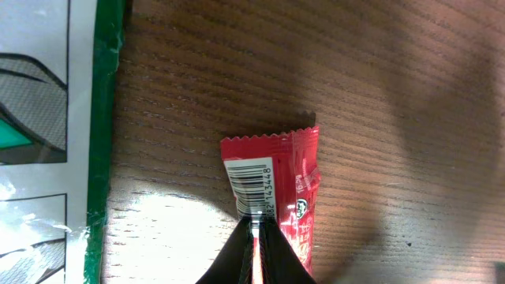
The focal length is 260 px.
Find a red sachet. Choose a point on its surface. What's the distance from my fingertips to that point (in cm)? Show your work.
Where the fingertips would meet: at (251, 233), depth ≈ 9.5 cm
Red sachet: at (271, 165), depth ≈ 8.4 cm
Forward = object depth − fingertip depth = 8.4 − 9.5 = -1.1 cm
Right of the fingertips ≈ 0.6 cm
Down from the fingertips ≈ -2.6 cm
Distance = √(forward² + right² + down²) = √((-1.1)² + 0.6² + (-2.6)²) = 2.9 cm
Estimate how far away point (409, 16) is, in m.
0.081
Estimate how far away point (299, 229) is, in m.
0.094
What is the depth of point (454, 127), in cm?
10.8
